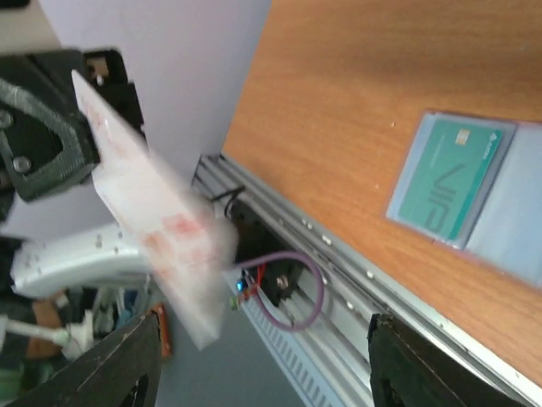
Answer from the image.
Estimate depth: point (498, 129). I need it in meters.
0.258
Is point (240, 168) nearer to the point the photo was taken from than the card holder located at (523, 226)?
No
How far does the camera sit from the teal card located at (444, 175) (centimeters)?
28.4
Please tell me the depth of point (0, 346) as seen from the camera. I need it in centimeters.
75.4
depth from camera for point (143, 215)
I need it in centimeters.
11.4
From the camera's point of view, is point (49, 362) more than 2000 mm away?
No
